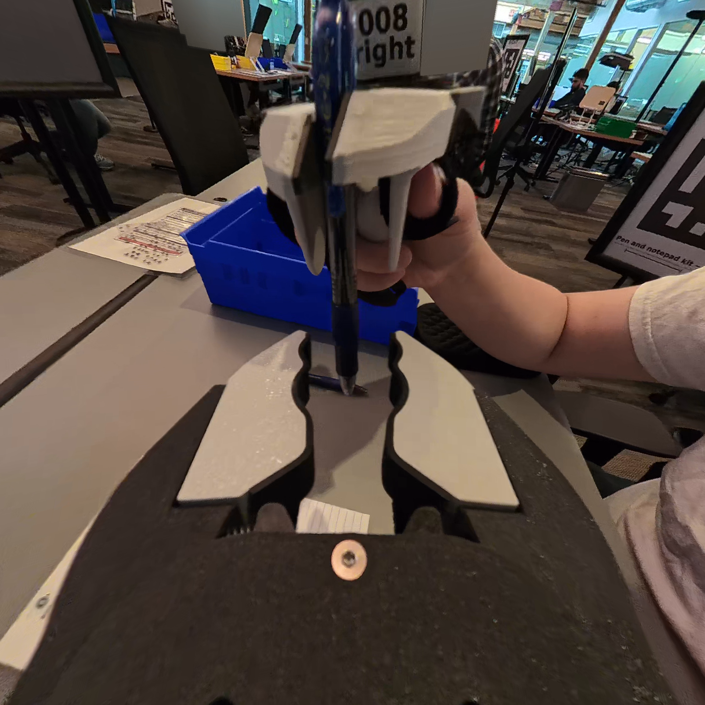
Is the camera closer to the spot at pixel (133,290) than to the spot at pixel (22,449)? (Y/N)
N
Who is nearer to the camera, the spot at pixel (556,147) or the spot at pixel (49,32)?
spot at pixel (49,32)
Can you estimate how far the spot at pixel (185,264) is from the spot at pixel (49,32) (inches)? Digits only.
21
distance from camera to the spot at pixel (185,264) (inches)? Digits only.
19
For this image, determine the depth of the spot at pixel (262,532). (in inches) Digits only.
2
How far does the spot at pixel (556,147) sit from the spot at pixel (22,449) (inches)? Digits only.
220
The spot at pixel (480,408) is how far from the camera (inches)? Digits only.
3
